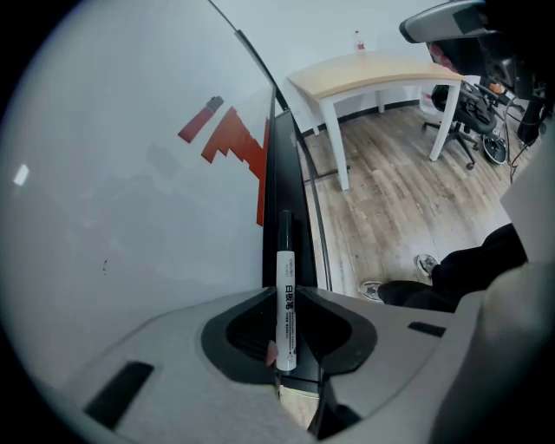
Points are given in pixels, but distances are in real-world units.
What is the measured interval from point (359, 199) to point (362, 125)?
3.374 feet

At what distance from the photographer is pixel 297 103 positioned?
111.5 centimetres

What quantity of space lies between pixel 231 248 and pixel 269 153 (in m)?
0.17

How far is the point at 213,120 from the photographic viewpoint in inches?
3.89

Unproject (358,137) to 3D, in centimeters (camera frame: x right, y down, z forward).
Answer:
(81.9, -90.0, 112.7)

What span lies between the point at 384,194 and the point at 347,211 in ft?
1.06

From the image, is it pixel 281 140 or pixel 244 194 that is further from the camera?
pixel 281 140

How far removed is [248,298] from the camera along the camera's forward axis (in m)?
0.09

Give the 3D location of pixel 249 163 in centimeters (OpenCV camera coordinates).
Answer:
(-3.7, -6.8, 14.2)

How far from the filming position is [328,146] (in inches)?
49.85

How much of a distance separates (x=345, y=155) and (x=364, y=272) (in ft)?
3.46

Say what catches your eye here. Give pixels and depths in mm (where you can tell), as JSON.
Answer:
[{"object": "black tray", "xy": [282, 165], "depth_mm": 177}, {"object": "light wooden table", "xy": [374, 73]}, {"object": "wooden floor", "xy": [389, 199], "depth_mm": 803}, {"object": "whiteboard marker", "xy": [285, 261], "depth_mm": 114}]

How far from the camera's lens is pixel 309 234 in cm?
13.0

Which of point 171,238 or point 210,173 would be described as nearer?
point 171,238

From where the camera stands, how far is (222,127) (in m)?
0.11

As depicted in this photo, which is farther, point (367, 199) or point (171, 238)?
point (367, 199)

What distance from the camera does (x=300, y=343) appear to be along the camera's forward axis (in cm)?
9.6

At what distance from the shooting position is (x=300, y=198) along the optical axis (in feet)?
0.46
